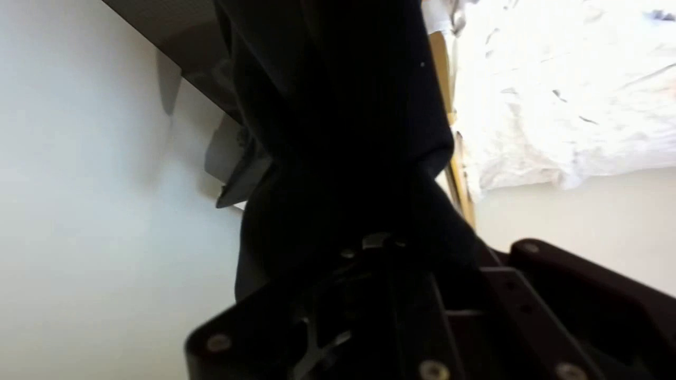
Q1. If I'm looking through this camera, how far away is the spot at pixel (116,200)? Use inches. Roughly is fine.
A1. 73 inches

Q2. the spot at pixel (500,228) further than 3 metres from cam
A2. No

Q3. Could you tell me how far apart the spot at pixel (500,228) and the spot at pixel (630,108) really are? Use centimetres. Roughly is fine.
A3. 84 centimetres

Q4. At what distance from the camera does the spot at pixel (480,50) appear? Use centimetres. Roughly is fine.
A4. 126 centimetres

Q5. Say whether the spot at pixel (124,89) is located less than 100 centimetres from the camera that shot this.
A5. No

